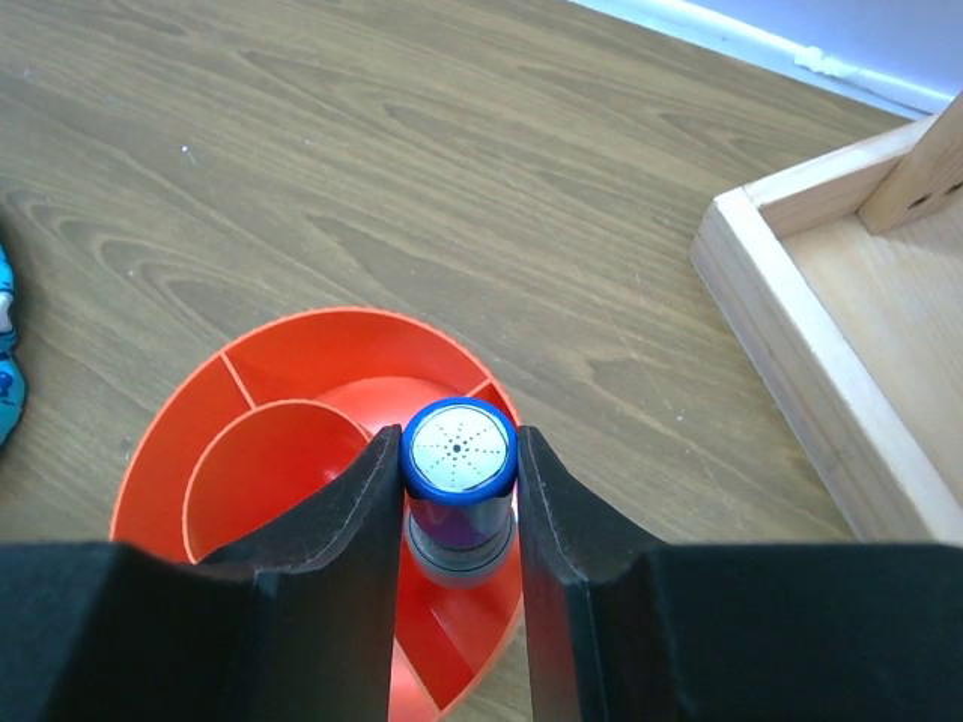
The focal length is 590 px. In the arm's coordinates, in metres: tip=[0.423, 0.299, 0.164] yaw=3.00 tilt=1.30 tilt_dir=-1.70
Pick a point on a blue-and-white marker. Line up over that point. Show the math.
Blue-and-white marker: pixel (459, 444)
Spot straight below the gripper: (461, 442)
Gap right in the picture ≈ 0.001 m
Gap up in the picture ≈ -0.006 m
Picture right, in the arm's axes = (cos(yaw), sin(yaw)) = (cos(3.00), sin(3.00)) = (-0.990, 0.141)
Picture up, in the arm's axes = (-sin(yaw), cos(yaw)) = (-0.141, -0.990)
Move = gap right * picture right + gap up * picture up = 0.001 * (-0.990, 0.141) + (-0.006) * (-0.141, -0.990) = (0.000, 0.006) m
New position = tip + move = (0.423, 0.299) + (0.000, 0.006) = (0.423, 0.305) m
Length of the move = sqrt(0.000^2 + 0.006^2) = 0.006 m
Lined up already (within 0.02 m)? 0.006 < 0.02, so yes
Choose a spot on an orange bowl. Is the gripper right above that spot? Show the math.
Orange bowl: pixel (333, 375)
Spot straight below the gripper: (461, 442)
Gap right in the picture ≈ -0.065 m
Gap up in the picture ≈ 0.056 m
Picture right, in the arm's axes = (cos(yaw), sin(yaw)) = (cos(3.00), sin(3.00)) = (-0.990, 0.141)
Picture up, in the arm's axes = (-sin(yaw), cos(yaw)) = (-0.141, -0.990)
Move = gap right * picture right + gap up * picture up = -0.065 * (-0.990, 0.141) + 0.056 * (-0.141, -0.990) = (0.056, -0.065) m
New position = tip + move = (0.423, 0.299) + (0.056, -0.065) = (0.479, 0.234) m
Length of the move = sqrt(0.056^2 + (-0.065)^2) = 0.086 m
Lined up (within 0.02 m)? 0.086 >= 0.02, so no
